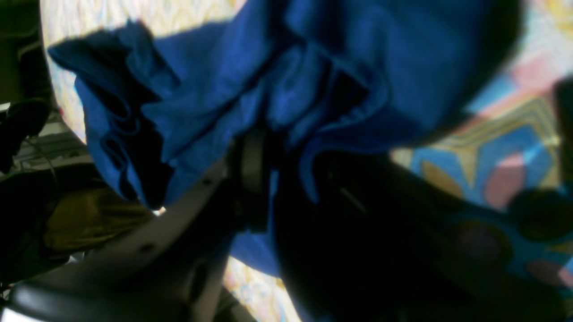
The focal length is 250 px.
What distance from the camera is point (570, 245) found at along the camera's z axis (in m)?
0.064

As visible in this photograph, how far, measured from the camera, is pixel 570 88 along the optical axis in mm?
56

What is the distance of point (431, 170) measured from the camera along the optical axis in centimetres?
7.7

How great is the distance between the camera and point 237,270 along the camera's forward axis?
0.194 m

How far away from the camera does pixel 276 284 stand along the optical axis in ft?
0.527

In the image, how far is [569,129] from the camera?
5.8 cm

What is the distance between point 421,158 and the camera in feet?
0.245

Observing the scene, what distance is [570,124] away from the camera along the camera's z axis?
57 millimetres
